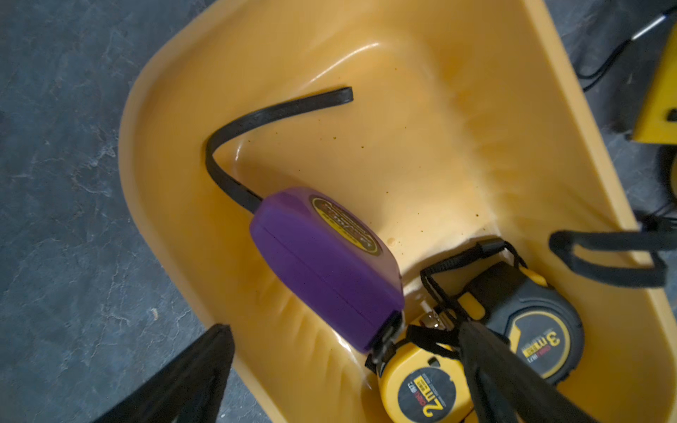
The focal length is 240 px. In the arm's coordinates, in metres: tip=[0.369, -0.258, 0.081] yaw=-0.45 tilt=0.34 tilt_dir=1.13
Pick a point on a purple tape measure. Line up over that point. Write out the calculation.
Purple tape measure: at (326, 271)
Going straight down, the gripper lands at: (340, 272)
Error right in the image ≈ -0.005 m
Error up in the image ≈ 0.028 m
Image right, in the arm's axes = (cos(yaw), sin(yaw)) = (cos(-0.45), sin(-0.45)) = (0.900, -0.435)
Image up, in the arm's axes = (-sin(yaw), cos(yaw)) = (0.435, 0.900)
Move = error right * image right + error up * image up = -0.005 * (0.900, -0.435) + 0.028 * (0.435, 0.900) = (0.008, 0.027) m
New position = tip + move = (0.369, -0.258) + (0.008, 0.027) = (0.377, -0.231) m
Length of the move = sqrt(0.008^2 + 0.027^2) = 0.028 m
Lined up before the move (within 0.02 m)? 0.028 >= 0.02, so no
